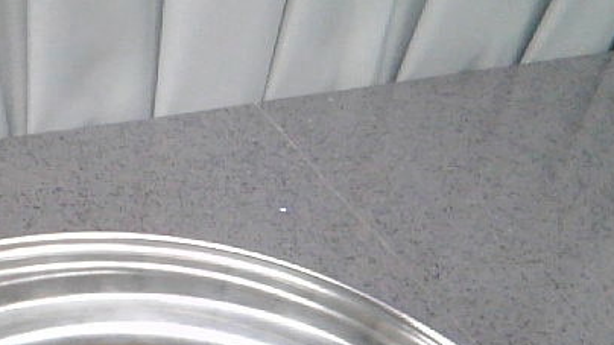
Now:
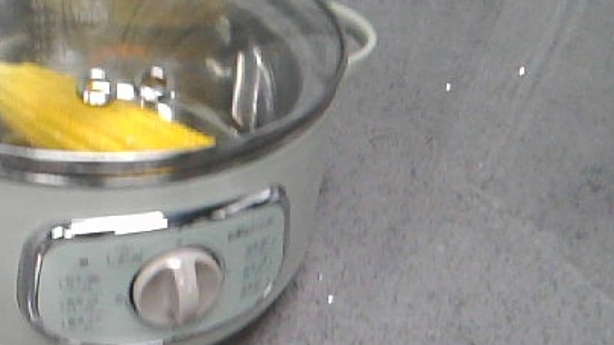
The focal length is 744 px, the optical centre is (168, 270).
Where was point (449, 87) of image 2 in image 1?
out of view
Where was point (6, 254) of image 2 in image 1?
out of view
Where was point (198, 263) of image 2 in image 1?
out of view
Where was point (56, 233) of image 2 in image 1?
out of view
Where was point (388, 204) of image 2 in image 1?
out of view
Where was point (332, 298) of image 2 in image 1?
out of view
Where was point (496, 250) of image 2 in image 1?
out of view
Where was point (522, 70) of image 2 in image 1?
out of view
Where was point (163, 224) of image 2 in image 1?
out of view
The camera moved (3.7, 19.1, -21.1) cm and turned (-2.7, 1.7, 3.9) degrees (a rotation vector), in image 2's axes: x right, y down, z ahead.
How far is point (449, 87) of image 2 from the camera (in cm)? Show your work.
In image 1: out of view, so can't triangulate
Depth by eye ≈ 59.4 cm
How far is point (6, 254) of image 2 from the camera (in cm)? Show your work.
In image 1: out of view, so can't triangulate
Depth by eye ≈ 29.8 cm
